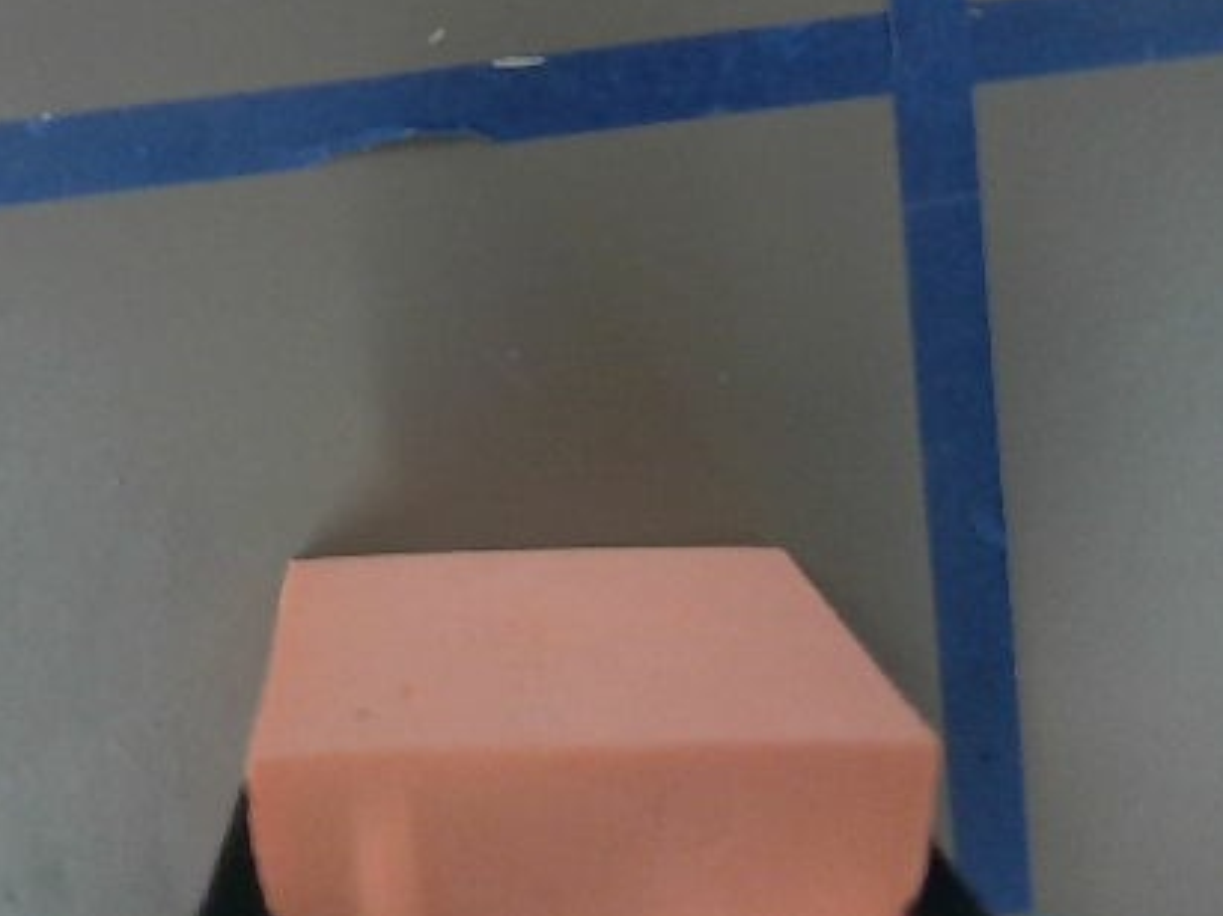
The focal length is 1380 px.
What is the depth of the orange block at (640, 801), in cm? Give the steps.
True span: about 5.9 cm
Edges: (251, 801), (935, 801)
Apparent span = 935 - 251 = 684 px
Distance = focal length * true span / apparent span = 1380 * 5.9 / 684 = 11.9 cm
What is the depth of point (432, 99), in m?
0.17
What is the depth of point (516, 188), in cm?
16.9
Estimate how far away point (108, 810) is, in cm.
17.9
